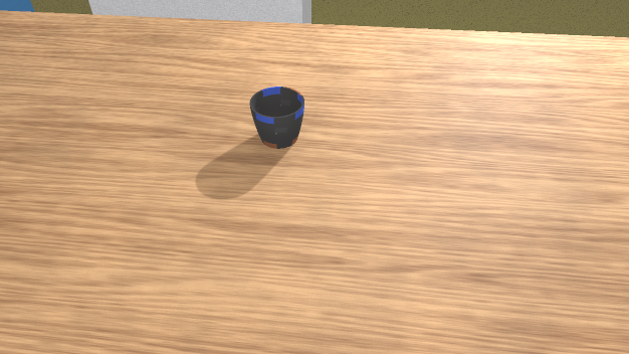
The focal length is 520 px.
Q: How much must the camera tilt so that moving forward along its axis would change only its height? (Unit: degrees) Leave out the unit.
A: 48
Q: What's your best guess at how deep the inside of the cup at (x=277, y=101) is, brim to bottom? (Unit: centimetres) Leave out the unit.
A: 3
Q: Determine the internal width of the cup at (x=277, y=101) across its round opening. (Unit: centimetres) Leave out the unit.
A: 4
